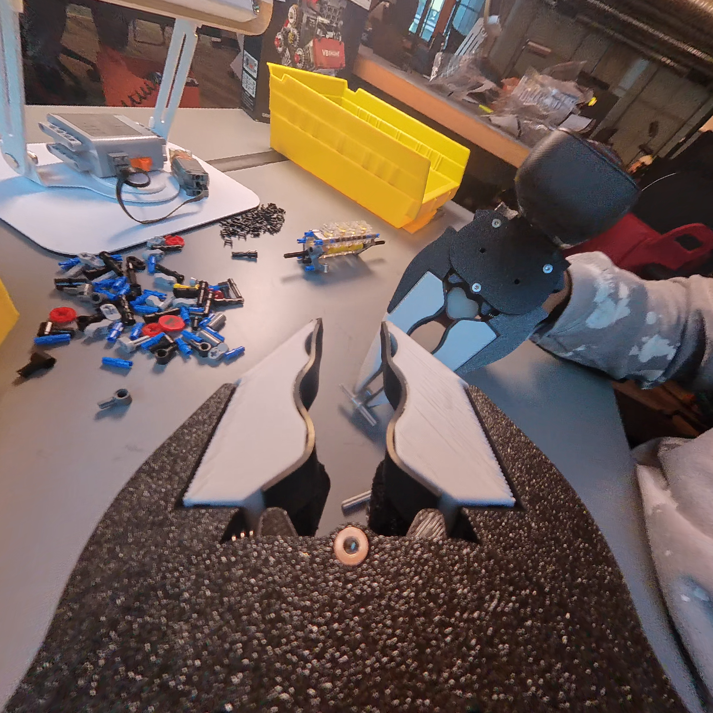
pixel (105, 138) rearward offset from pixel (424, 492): 19.7 cm.
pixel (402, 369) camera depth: 10.3 cm.
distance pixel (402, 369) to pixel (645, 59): 712.6 cm.
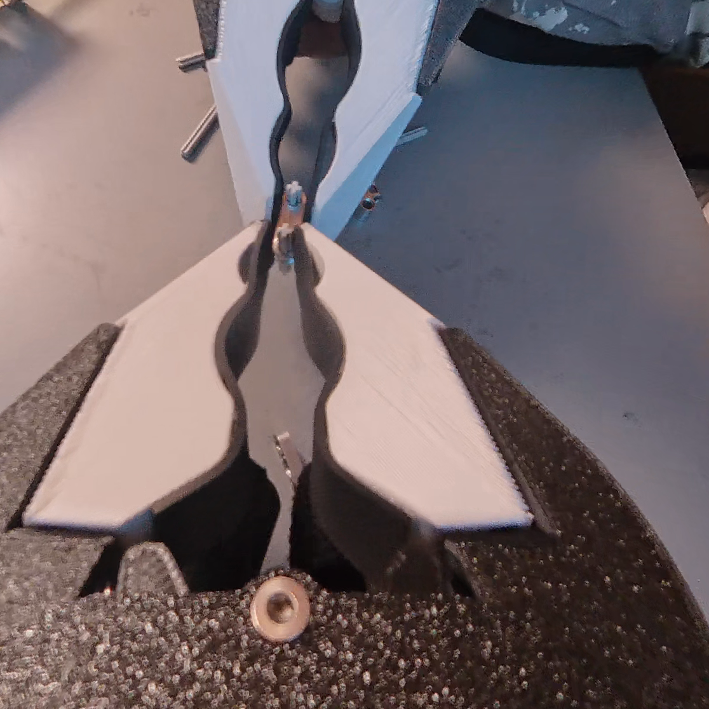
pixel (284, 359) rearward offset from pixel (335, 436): 11.2 cm.
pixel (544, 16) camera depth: 29.2 cm.
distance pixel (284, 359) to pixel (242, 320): 9.1 cm.
